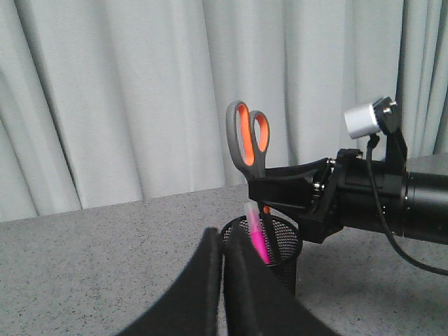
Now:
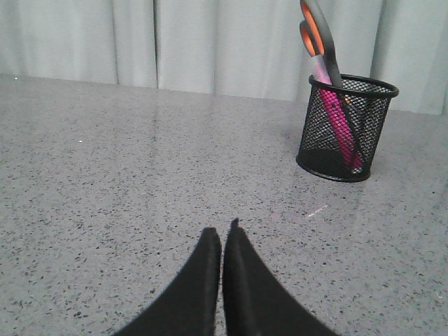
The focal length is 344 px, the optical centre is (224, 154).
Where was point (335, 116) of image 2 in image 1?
hidden
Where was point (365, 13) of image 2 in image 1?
[271, 99]
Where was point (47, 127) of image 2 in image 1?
out of view
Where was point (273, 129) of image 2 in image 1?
hidden
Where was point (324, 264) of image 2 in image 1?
out of view
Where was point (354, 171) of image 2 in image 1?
hidden
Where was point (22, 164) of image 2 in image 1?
out of view
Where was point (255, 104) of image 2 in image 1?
[186, 206]
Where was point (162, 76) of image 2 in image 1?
[84, 196]
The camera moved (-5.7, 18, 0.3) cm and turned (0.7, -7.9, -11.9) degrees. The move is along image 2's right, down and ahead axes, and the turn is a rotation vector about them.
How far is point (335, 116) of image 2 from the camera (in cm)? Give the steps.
In image 1: hidden, so can't triangulate
Depth ≈ 33.7 cm
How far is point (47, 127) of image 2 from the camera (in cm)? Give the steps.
In image 1: out of view, so can't triangulate
Depth ≈ 42.0 cm
